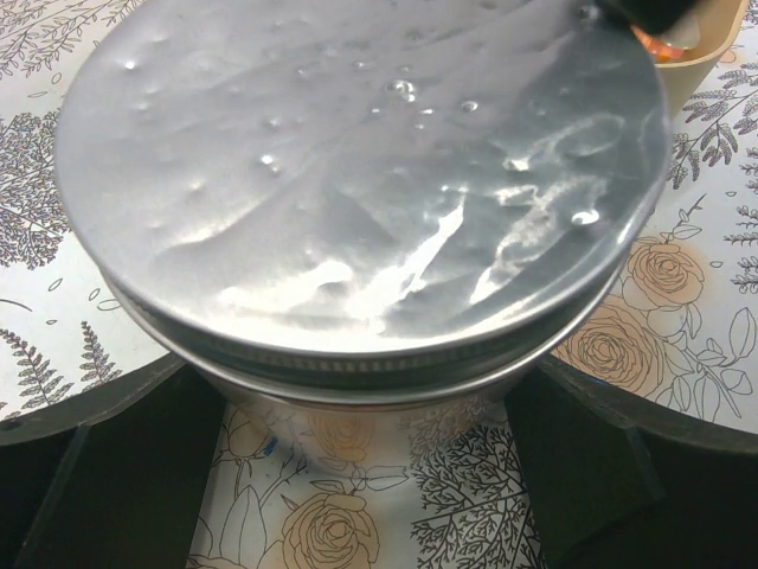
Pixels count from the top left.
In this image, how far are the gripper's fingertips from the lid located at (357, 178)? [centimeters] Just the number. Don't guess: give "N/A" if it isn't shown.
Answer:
9.5
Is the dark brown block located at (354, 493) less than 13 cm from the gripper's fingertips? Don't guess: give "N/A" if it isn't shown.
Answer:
N/A
